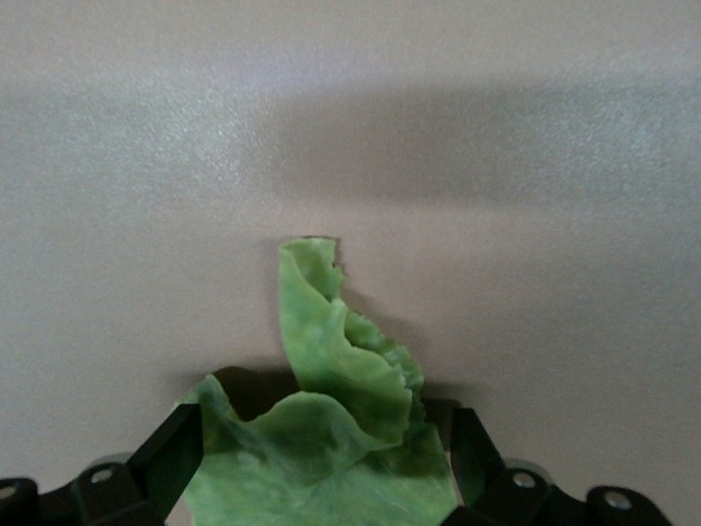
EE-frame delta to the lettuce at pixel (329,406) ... right: 0.1 inches; up: 1.0 inches; back: 1.6 inches
